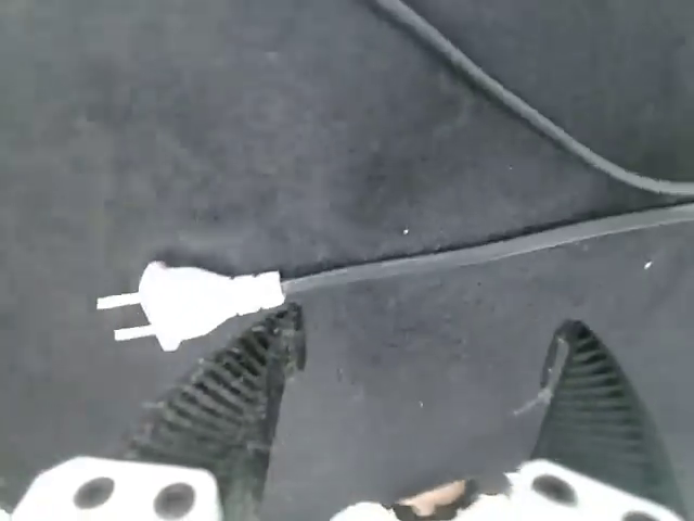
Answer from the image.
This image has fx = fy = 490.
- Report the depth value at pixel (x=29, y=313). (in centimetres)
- 15.9 cm
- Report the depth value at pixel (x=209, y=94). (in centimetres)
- 11.9 cm
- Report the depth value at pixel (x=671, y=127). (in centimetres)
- 12.0 cm
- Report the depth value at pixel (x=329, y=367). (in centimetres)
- 16.9 cm
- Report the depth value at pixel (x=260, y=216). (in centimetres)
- 13.7 cm
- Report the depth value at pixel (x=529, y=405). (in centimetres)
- 18.1 cm
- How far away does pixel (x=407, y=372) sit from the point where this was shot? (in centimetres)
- 17.1 cm
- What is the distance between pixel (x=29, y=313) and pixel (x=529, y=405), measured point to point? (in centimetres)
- 17.5 cm
